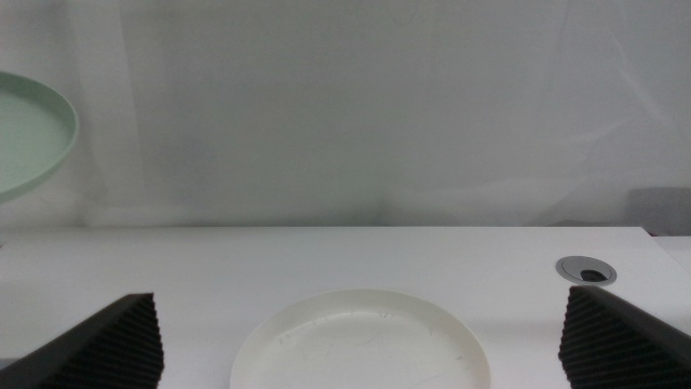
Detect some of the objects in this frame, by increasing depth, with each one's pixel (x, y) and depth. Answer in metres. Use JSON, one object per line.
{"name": "white plate", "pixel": [349, 338], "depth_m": 0.400}
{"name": "light green plate", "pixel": [39, 128], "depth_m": 0.441}

